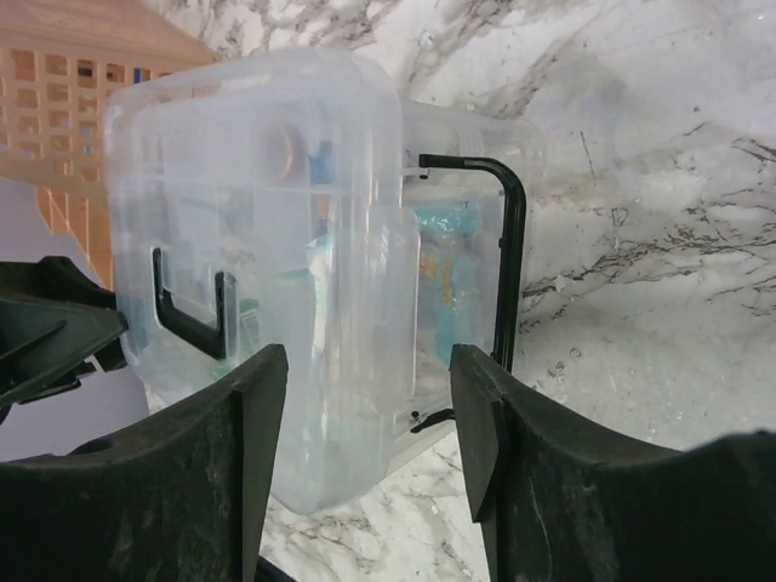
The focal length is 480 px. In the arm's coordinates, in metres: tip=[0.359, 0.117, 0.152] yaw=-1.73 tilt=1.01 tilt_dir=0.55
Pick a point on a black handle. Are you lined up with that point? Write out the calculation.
Black handle: pixel (209, 340)
Where the gripper would land if it went straight down: (565, 295)
Error right in the image: about -0.114 m
Error up in the image: about -0.018 m
Image right, in the arm's axes = (cos(yaw), sin(yaw)) = (cos(-1.73), sin(-1.73)) = (-0.159, -0.987)
Image up, in the arm's axes = (-sin(yaw), cos(yaw)) = (0.987, -0.159)
Move = error right * image right + error up * image up = -0.114 * (-0.159, -0.987) + (-0.018) * (0.987, -0.159) = (0.000, 0.115) m
New position = tip + move = (0.359, 0.117) + (0.000, 0.115) = (0.359, 0.232) m
Length of the move = sqrt(0.000^2 + 0.115^2) = 0.115 m
Lined up (within 0.02 m)? 0.115 >= 0.02, so no
